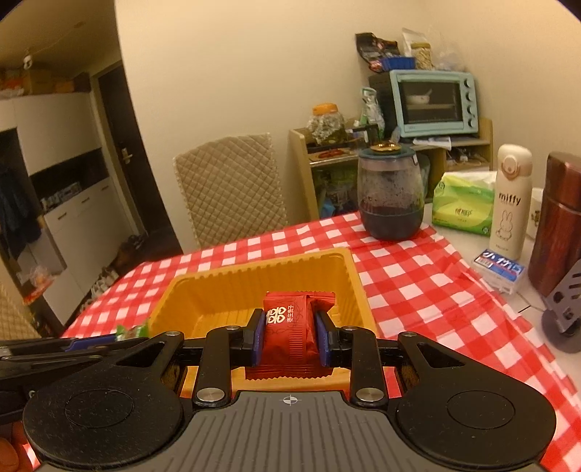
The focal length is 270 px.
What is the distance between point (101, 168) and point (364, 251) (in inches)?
122.80

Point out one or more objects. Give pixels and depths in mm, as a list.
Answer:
- red snack packet (286, 333): 118 mm
- dark jar (390, 196): 427 mm

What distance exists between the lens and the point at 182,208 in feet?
4.46

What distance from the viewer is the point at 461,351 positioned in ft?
0.81

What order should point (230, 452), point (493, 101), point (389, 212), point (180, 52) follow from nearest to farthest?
point (230, 452) < point (389, 212) < point (493, 101) < point (180, 52)

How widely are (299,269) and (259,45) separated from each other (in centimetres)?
120.9

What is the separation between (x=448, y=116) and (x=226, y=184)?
1040 millimetres

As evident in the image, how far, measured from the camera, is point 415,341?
0.08 meters

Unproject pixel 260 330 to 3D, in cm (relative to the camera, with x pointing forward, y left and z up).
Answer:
(10.8, 1.2, -3.3)

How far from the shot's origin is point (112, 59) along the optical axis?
6.214 ft

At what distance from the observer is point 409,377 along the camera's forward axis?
69 mm

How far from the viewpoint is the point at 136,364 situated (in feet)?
0.23

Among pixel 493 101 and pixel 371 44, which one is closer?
pixel 493 101

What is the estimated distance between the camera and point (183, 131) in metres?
1.18

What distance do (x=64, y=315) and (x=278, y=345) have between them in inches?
92.46

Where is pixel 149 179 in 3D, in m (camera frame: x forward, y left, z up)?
(2.754, 1.613, 0.822)

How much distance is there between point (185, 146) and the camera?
1.21 metres

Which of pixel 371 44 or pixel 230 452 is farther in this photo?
pixel 371 44
